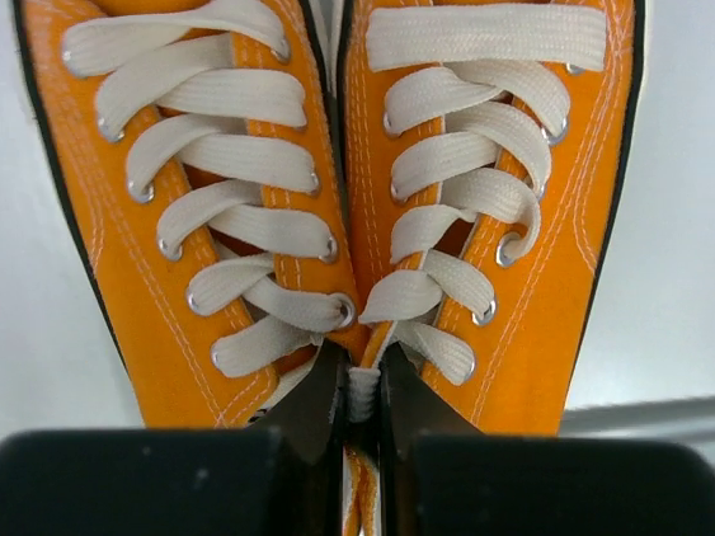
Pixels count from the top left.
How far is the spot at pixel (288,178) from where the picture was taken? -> Depth: 12.1 cm.
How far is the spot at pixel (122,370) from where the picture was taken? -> Depth: 20.3 cm.
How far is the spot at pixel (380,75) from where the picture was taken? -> Depth: 11.9 cm.
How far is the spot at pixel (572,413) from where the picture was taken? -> Depth: 26.0 cm.
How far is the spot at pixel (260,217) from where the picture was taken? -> Depth: 12.2 cm.
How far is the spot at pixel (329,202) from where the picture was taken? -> Depth: 12.5 cm.
